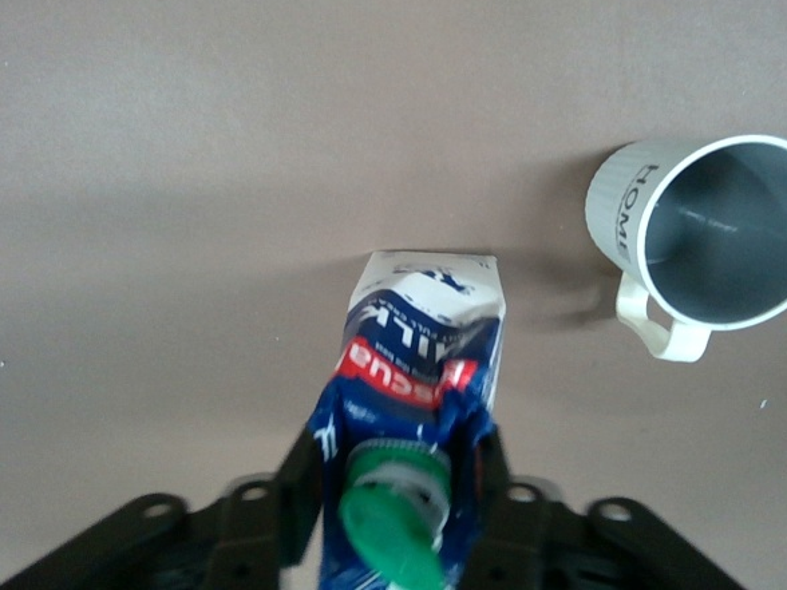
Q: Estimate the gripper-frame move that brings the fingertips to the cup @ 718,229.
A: right by 16.4 centimeters; up by 7.6 centimeters; forward by 12.1 centimeters
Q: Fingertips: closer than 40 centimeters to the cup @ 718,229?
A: yes
